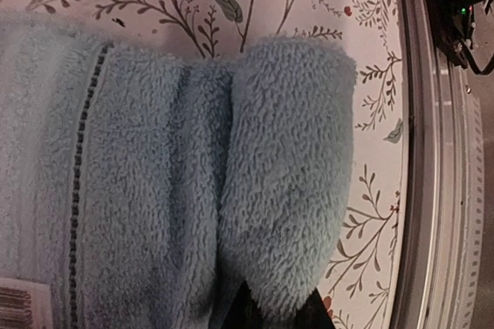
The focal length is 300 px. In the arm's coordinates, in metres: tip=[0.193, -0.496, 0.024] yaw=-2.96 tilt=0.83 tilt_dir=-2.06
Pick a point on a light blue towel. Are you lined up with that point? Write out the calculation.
Light blue towel: pixel (166, 179)
Spot straight below the gripper: (277, 294)
Gap right in the image ≈ -0.036 m
Gap up in the image ≈ 0.039 m
Image right, in the arm's axes = (cos(yaw), sin(yaw)) = (cos(-2.96), sin(-2.96)) = (-0.984, -0.181)
Image up, in the arm's axes = (-sin(yaw), cos(yaw)) = (0.181, -0.984)
Move = gap right · image right + gap up · image up = -0.036 · (-0.984, -0.181) + 0.039 · (0.181, -0.984) = (0.042, -0.032) m
Target = tip + move = (0.193, -0.496) + (0.042, -0.032) = (0.235, -0.528) m
Length of the move = √(0.042² + (-0.032)²) = 0.053 m
Lined up (within 0.02 m)? 0.053 ≥ 0.02, so no
